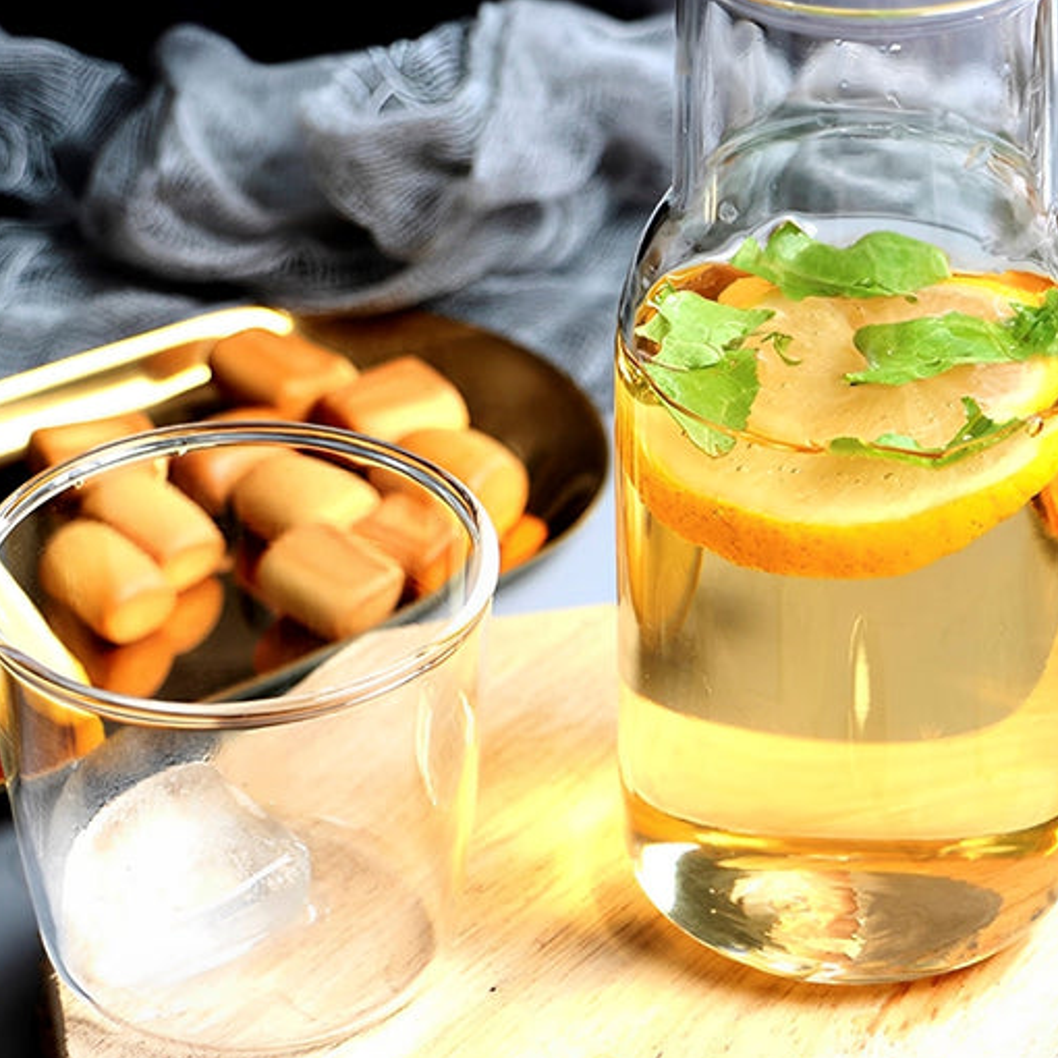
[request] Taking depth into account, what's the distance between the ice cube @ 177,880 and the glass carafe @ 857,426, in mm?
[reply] About 140 mm
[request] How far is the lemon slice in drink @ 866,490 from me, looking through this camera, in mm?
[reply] About 491 mm
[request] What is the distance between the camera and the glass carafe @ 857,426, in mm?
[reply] About 490 mm
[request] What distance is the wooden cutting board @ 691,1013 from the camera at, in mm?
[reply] About 533 mm
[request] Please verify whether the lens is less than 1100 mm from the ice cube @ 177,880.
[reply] Yes
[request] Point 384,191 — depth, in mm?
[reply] About 798 mm
